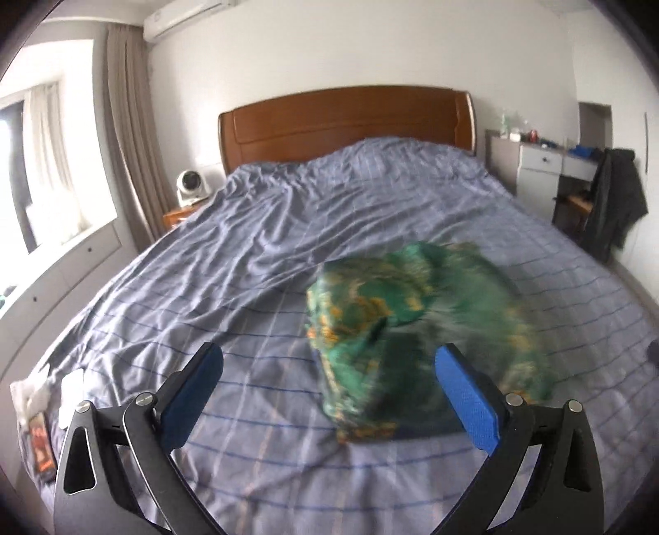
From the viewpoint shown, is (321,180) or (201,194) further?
(201,194)

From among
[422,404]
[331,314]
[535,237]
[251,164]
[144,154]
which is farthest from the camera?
[144,154]

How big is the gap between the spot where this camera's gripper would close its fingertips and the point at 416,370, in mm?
93

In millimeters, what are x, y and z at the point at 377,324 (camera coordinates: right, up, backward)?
(45, -45, -222)

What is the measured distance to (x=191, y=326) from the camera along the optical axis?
0.311 meters

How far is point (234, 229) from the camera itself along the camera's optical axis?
23.72 inches

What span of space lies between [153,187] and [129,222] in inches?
14.87

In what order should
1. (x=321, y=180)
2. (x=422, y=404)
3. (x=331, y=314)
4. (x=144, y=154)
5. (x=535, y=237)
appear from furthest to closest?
(x=144, y=154), (x=321, y=180), (x=535, y=237), (x=331, y=314), (x=422, y=404)

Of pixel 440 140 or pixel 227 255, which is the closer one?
pixel 227 255

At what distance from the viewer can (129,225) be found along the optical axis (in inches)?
66.82

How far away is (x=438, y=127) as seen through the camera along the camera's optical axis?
4.915 feet

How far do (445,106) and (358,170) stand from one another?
3.458 feet

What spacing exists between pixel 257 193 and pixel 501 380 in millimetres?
972

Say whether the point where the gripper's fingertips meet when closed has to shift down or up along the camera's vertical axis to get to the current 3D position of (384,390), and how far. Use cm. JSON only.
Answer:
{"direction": "down", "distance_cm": 4.9}

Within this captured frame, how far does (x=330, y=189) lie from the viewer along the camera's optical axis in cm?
83.6

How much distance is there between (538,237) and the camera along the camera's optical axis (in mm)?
396

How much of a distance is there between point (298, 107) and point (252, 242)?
154.6 centimetres

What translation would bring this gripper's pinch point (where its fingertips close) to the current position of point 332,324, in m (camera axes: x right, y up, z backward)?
(0.005, -0.011, -0.098)

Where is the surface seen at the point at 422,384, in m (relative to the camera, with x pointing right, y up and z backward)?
(0.073, -0.084, -0.172)

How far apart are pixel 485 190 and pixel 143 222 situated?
2471 mm

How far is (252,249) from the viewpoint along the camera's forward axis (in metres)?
0.472

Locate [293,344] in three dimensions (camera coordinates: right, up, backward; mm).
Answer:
(-37, -76, -267)

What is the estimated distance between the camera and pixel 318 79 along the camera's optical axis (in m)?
1.548

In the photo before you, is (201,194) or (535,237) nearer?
(535,237)

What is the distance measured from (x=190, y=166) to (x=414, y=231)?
2.341 meters

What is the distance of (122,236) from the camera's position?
5.280 ft

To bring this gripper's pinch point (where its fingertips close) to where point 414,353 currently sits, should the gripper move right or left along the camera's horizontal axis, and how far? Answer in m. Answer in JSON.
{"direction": "right", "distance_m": 0.071}
